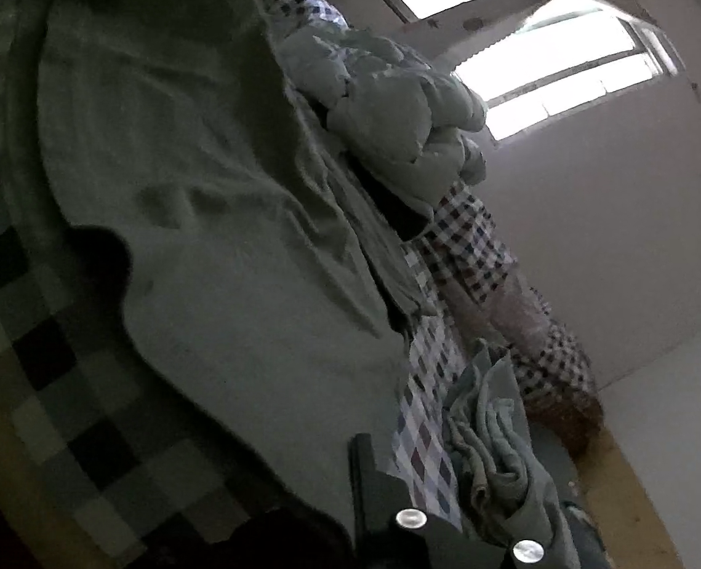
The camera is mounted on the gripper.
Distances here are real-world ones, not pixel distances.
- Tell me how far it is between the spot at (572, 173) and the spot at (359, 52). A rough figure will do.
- 1.02 m
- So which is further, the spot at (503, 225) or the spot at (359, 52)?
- The spot at (503, 225)
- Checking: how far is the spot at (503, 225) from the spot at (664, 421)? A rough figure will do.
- 1.00 m
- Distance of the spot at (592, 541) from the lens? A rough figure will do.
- 0.49 m
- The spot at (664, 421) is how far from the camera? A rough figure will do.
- 0.97 m
